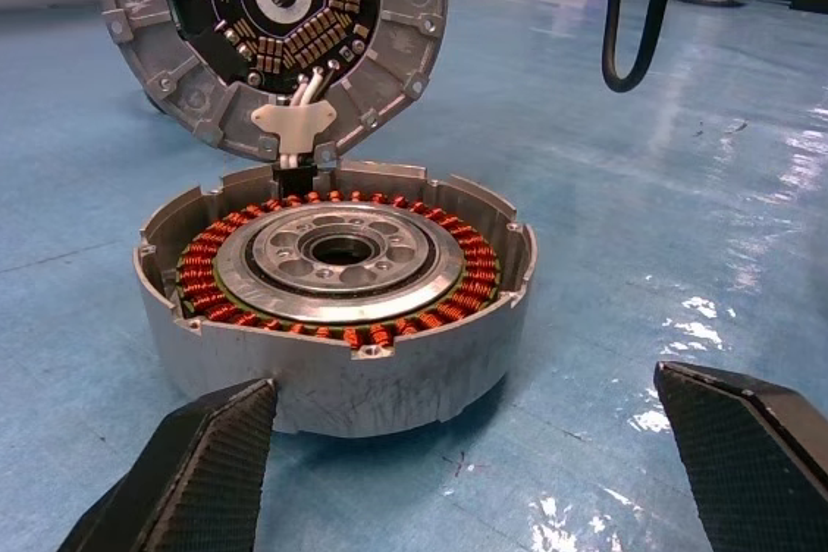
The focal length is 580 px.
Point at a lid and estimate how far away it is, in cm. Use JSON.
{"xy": [220, 35], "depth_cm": 15.0}
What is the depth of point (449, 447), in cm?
12.5
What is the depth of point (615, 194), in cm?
23.3
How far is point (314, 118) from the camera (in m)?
0.159
